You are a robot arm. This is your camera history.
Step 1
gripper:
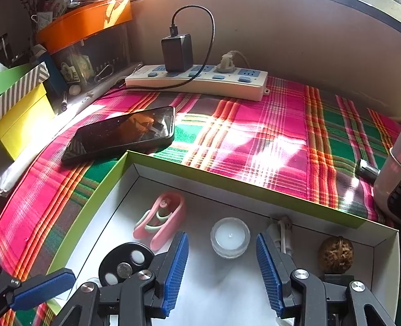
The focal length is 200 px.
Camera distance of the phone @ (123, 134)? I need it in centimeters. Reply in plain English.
The phone @ (123, 134) sits about 23.1 centimeters away.

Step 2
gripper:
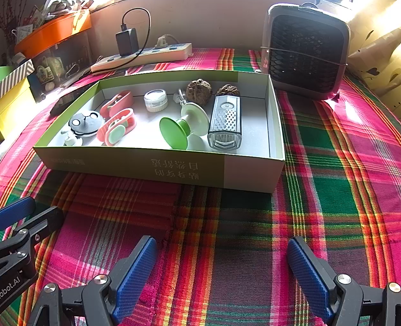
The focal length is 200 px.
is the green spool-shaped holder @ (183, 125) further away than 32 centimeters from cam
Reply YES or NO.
NO.

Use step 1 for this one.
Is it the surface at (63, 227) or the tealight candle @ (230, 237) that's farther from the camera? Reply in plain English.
It's the surface at (63, 227).

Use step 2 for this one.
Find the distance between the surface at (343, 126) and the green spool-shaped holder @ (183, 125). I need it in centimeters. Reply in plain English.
Roughly 19.4 centimeters in a straight line.

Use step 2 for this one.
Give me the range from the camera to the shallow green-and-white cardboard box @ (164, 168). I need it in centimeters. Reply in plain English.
The camera is 13.7 centimeters from the shallow green-and-white cardboard box @ (164, 168).

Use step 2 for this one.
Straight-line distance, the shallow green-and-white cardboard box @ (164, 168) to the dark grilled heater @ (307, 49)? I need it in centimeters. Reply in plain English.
That's roughly 22.3 centimeters.

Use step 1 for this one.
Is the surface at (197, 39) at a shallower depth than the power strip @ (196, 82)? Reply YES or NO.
NO.

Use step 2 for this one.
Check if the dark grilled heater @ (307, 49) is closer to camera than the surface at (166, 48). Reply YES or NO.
YES.

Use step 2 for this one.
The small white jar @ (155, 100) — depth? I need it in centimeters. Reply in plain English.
Approximately 21.6 centimeters.

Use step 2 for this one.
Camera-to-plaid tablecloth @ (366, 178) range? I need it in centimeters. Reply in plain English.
Estimated at 13.8 centimeters.

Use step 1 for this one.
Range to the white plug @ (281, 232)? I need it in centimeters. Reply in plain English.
Somewhere near 12.5 centimeters.

